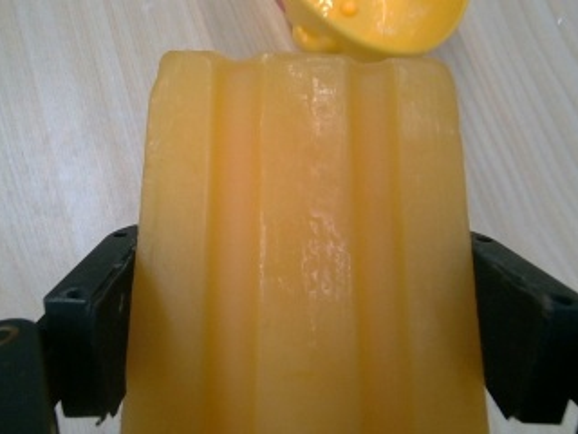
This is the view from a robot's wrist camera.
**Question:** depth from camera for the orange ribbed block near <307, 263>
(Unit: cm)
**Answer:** Around 7.7 centimeters

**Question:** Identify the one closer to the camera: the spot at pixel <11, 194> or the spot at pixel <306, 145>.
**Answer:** The spot at pixel <306, 145>

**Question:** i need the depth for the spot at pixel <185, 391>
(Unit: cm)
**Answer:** Around 7.2 centimeters

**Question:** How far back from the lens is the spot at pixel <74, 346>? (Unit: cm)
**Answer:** Around 6.2 centimeters

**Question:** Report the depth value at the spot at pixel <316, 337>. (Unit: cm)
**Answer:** Around 7.5 centimeters

